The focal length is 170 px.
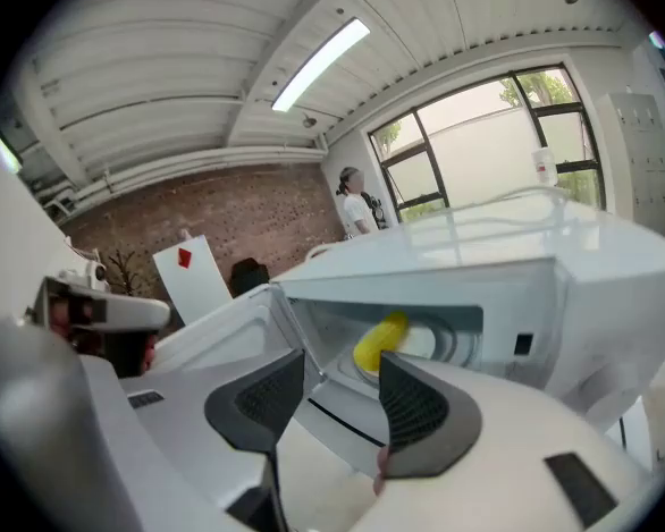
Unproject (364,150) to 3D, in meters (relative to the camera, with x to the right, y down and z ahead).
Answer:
(0.562, -2.115, 2.747)

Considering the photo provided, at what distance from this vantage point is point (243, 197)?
2.387 meters

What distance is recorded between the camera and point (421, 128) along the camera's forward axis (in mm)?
2138

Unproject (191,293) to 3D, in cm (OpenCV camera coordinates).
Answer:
(-136.4, 25.5, 139.8)

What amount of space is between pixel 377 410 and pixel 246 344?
0.248 meters

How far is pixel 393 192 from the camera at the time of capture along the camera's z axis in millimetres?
2994

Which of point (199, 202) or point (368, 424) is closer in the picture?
point (368, 424)

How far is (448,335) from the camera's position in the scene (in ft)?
0.900

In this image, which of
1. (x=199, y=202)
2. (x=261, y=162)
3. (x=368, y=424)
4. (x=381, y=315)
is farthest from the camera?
(x=261, y=162)

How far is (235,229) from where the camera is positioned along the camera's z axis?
229.1 cm

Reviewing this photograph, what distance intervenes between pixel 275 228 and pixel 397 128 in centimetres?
274.9

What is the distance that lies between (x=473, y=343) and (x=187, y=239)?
2.218 m

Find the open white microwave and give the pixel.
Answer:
(572,287)

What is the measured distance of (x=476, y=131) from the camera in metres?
1.619

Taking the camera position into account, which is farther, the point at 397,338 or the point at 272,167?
the point at 272,167

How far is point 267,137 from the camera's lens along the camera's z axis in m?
2.431

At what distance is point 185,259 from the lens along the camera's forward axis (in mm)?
1363

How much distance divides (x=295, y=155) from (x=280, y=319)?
3.246 metres
